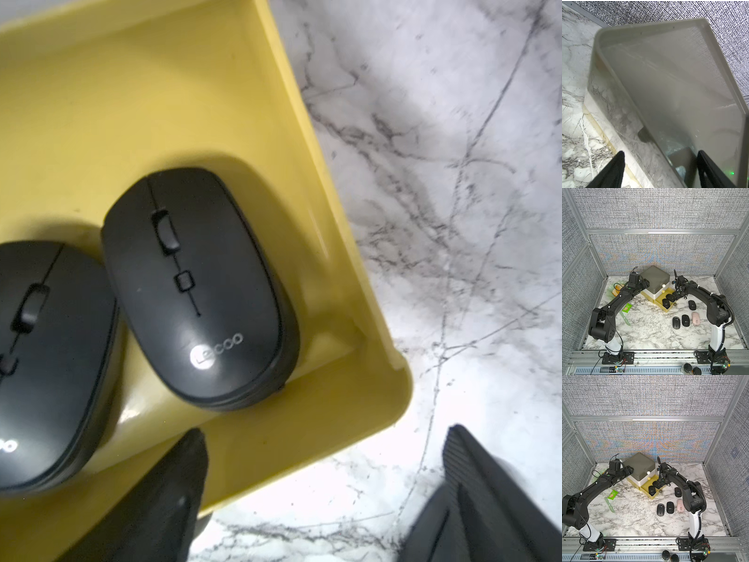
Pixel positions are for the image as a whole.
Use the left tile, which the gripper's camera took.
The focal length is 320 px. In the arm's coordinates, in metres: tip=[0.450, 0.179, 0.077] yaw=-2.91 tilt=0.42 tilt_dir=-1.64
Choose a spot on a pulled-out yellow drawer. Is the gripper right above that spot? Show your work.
Pulled-out yellow drawer: pixel (27, 122)
Where the gripper would land: (306, 381)
Gap right in the image ~ -0.115 m
Gap up in the image ~ 0.104 m
Image right, in the arm's axes = (cos(yaw), sin(yaw)) = (cos(-2.91), sin(-2.91)) = (-0.973, -0.230)
Image up, in the arm's axes = (-sin(yaw), cos(yaw)) = (0.230, -0.973)
Move = gap right * image right + gap up * image up = -0.115 * (-0.973, -0.230) + 0.104 * (0.230, -0.973) = (0.136, -0.075) m
New position = tip + move = (0.450, 0.179) + (0.136, -0.075) = (0.586, 0.104) m
Length of the move = sqrt(0.136**2 + (-0.075)**2) = 0.155 m
Lined up (within 0.02 m)? 0.155 >= 0.02, so no
